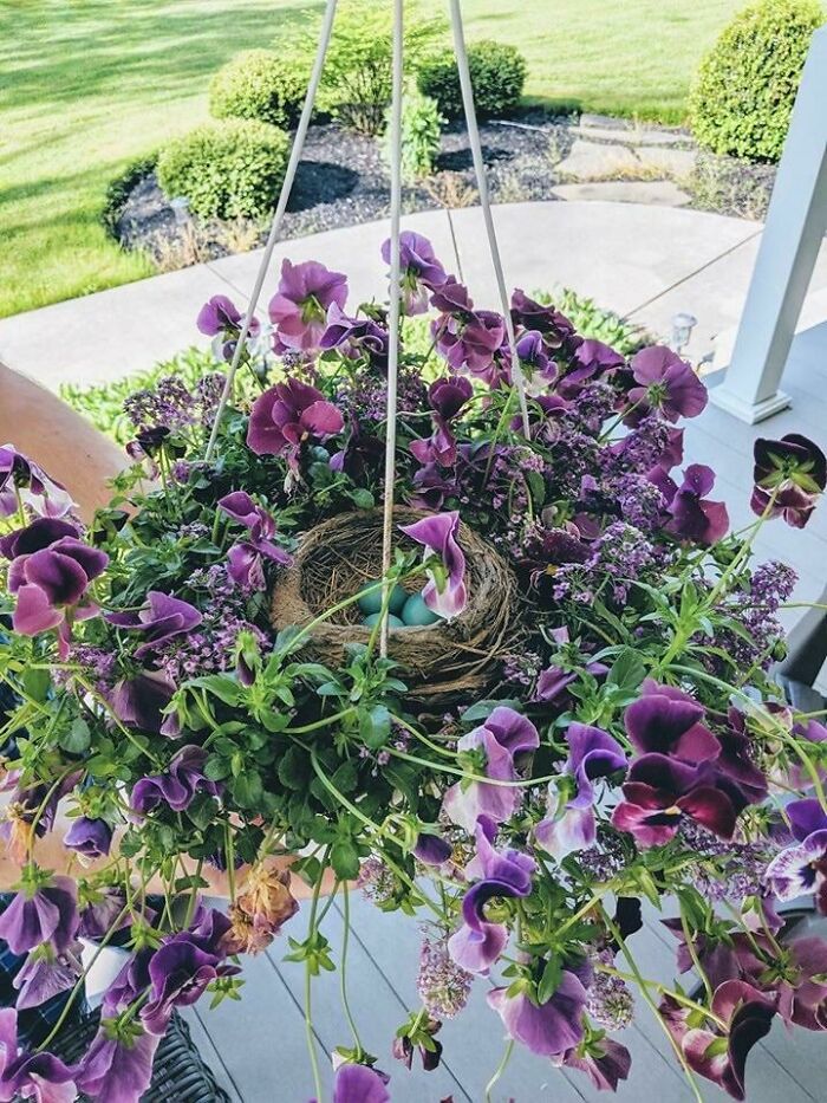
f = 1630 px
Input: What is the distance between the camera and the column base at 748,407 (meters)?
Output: 3.784 meters
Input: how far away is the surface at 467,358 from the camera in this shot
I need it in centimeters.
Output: 174.1 centimeters
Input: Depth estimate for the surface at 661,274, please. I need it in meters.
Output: 5.582 meters
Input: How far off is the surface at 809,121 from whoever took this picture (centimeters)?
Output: 325.3 centimeters
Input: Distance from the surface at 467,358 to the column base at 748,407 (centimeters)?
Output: 217.0 centimeters
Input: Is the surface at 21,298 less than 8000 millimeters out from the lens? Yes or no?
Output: Yes
